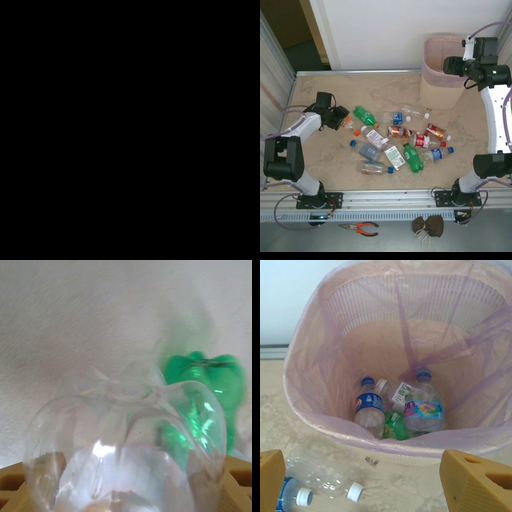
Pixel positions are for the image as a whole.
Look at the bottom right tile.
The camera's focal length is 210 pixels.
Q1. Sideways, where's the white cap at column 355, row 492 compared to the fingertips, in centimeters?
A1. 1.3 cm to the left

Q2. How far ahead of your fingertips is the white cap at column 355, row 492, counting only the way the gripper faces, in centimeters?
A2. ~18.3 cm

